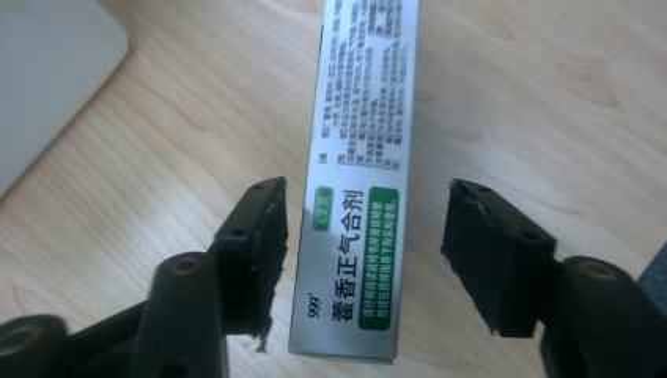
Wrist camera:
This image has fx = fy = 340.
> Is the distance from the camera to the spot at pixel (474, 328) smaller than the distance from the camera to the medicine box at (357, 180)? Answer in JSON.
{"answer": false}
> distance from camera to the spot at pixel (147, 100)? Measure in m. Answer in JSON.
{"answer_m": 0.192}
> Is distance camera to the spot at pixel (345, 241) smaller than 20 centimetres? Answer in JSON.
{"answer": true}
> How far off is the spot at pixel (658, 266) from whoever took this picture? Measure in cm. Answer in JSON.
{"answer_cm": 17.7}
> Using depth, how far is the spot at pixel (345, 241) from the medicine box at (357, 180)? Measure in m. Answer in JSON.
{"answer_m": 0.016}
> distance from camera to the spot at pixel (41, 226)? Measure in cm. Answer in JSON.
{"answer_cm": 18.5}
